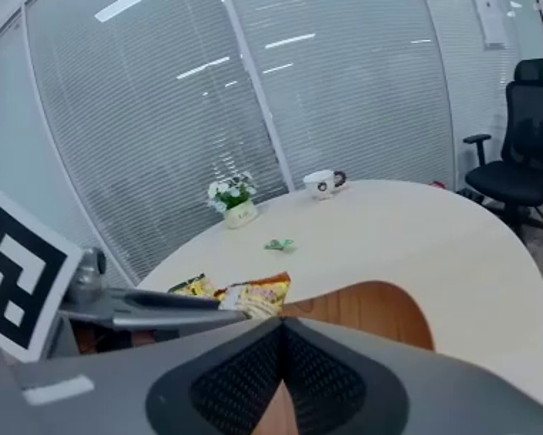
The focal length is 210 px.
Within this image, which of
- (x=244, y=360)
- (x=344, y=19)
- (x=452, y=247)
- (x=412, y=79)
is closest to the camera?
(x=244, y=360)

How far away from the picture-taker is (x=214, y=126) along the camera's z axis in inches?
36.46

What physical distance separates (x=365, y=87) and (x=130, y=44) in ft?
3.735

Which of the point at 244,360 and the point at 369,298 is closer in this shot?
the point at 244,360

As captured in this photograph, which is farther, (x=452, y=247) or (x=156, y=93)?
(x=156, y=93)

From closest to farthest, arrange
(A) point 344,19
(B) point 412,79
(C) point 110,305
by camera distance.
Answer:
(C) point 110,305
(A) point 344,19
(B) point 412,79

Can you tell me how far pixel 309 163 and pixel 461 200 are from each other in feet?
2.271

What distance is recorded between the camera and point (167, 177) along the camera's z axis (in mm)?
992

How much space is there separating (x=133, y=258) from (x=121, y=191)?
393 mm

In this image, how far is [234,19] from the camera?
0.738m

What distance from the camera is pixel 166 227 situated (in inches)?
42.65

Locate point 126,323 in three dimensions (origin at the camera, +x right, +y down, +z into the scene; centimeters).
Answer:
(-8.4, 6.0, 10.6)

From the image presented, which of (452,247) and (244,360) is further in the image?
(452,247)

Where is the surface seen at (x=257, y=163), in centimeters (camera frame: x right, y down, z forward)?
(-6.9, -25.6, 100.1)

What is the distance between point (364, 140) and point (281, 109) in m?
0.440

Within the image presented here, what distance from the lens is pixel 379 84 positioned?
2.884 ft

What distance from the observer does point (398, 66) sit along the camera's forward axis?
0.844 meters

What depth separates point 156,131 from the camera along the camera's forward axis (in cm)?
91.2

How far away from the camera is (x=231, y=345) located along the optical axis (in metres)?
0.080

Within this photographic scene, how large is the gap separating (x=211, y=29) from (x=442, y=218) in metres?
1.124

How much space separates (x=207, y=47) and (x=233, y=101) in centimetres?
27.9

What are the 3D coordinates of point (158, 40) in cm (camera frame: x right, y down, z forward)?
(-52.8, -79.1, 75.9)

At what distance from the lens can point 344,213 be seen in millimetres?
580
